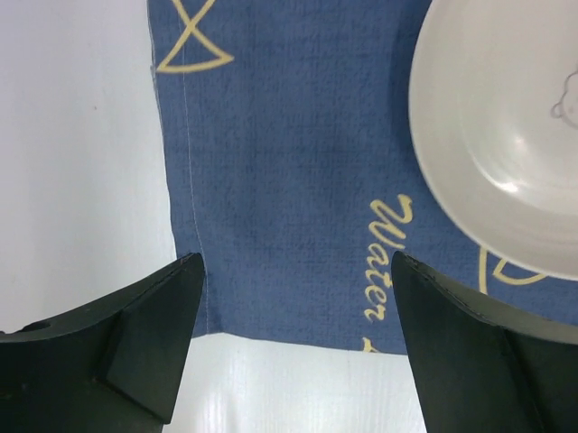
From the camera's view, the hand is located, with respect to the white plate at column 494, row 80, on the left.
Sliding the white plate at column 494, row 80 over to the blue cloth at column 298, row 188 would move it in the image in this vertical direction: down.
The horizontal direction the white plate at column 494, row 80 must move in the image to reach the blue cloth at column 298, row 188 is left.
